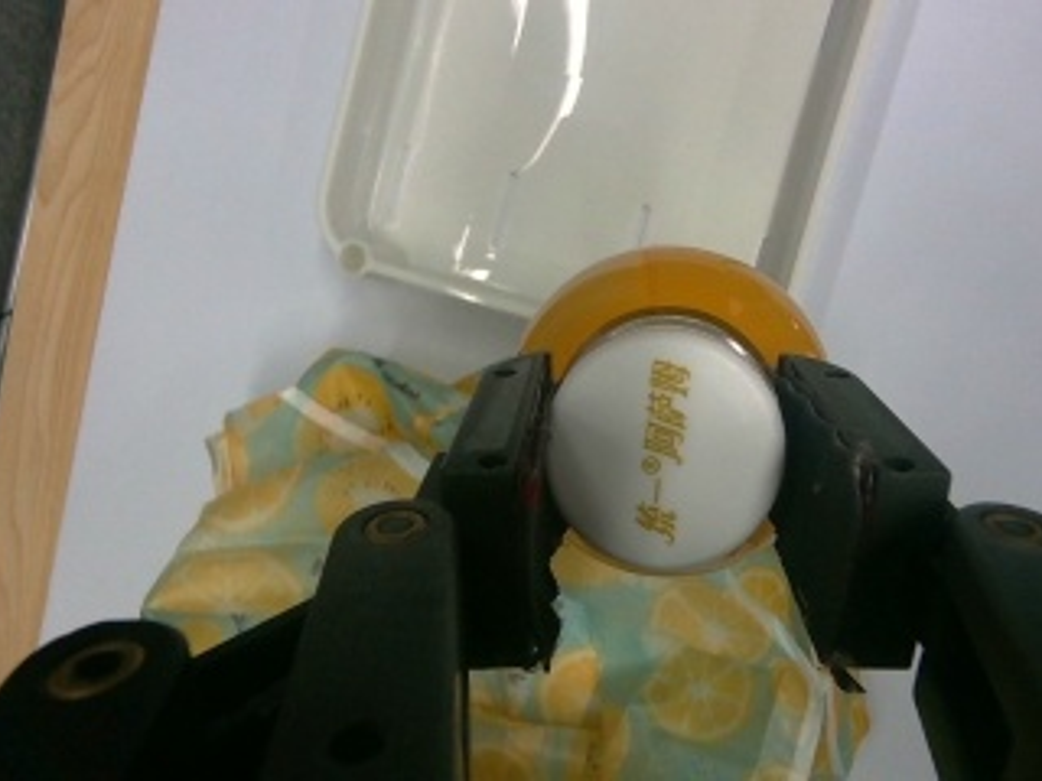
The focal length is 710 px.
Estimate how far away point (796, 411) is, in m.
0.093
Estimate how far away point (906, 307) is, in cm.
30.4
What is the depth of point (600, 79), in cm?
31.6
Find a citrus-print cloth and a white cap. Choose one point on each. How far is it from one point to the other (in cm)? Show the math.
Citrus-print cloth: pixel (682, 691), depth ≈ 30.3 cm
White cap: pixel (669, 434), depth ≈ 9.2 cm
Difference across the image ≈ 12.7 cm
Depth difference = 30.3 - 9.2 = 21.1 cm
Straight-line distance = sqrt(difference across the image^2 + depth difference^2) = sqrt(12.7^2 + 21.1^2) = 24.6 cm
